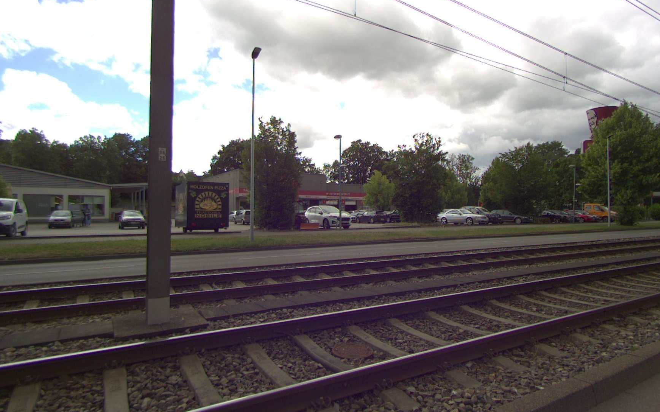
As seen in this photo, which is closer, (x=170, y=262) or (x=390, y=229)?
(x=170, y=262)

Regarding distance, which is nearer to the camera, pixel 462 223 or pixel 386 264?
pixel 386 264

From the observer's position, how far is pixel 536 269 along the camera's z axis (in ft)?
27.5

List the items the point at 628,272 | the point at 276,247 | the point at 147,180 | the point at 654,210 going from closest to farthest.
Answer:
the point at 147,180
the point at 628,272
the point at 276,247
the point at 654,210

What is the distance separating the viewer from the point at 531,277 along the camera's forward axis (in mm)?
7719

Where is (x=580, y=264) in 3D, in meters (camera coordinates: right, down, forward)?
(6.10, 1.36, 9.35)

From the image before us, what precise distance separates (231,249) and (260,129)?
1076cm

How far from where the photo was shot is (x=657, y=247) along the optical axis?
1274 centimetres

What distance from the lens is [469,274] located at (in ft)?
24.7

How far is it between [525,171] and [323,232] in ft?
91.7

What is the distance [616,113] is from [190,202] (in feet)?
139

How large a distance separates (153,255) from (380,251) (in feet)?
29.7

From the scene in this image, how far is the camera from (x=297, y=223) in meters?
26.6

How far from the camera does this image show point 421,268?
8294 millimetres

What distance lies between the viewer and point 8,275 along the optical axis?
26.5 feet

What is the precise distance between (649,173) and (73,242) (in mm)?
44317

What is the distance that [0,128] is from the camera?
58.0 feet

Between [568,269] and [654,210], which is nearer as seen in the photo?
[568,269]

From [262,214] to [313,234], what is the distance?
6304 mm

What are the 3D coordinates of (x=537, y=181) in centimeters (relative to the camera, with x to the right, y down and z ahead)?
(2073, -239, 3817)

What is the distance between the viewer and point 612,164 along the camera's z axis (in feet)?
119

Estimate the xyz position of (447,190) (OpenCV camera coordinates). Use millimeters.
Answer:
(16392, -2051, 53139)

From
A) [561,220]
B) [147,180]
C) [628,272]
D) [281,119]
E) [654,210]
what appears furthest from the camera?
[654,210]
